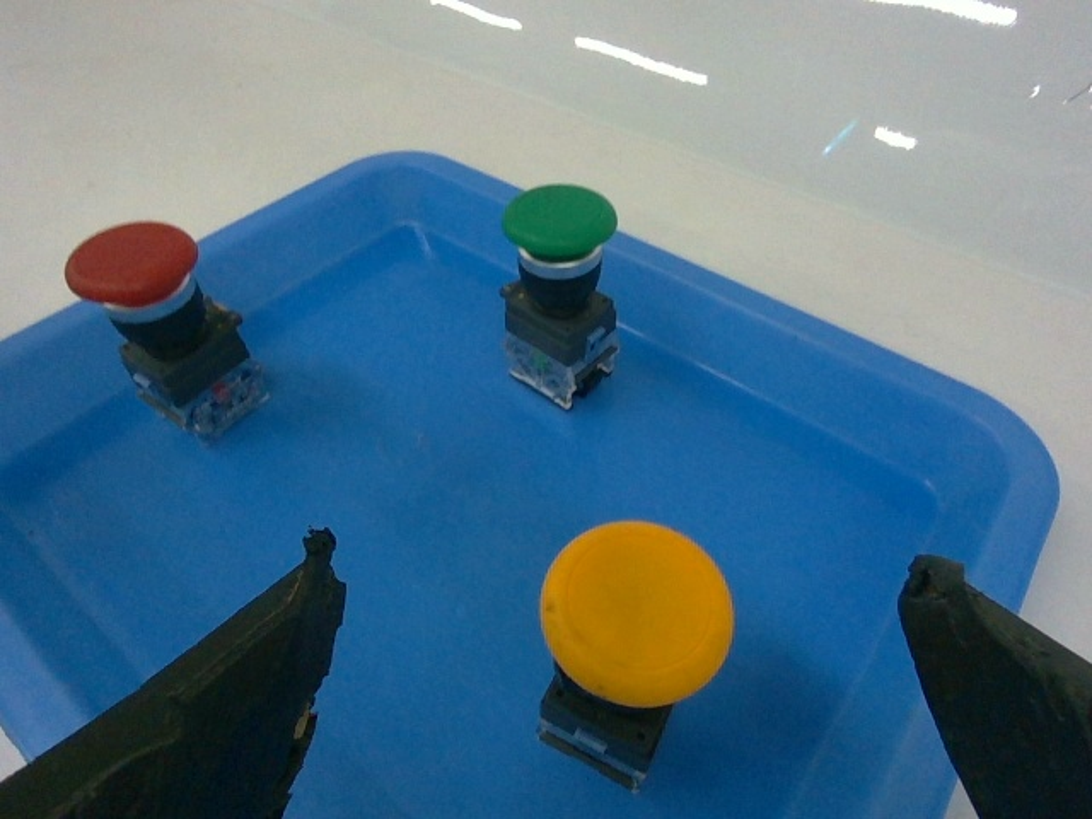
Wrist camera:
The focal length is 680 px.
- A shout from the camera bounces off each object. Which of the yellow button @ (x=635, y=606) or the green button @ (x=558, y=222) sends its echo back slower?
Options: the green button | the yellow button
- the green button
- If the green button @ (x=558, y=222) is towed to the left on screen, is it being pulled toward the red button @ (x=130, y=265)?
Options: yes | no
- yes
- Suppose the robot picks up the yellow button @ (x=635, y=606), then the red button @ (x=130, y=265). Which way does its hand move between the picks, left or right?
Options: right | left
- left
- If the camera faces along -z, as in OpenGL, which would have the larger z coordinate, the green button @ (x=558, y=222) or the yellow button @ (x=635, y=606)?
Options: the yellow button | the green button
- the yellow button
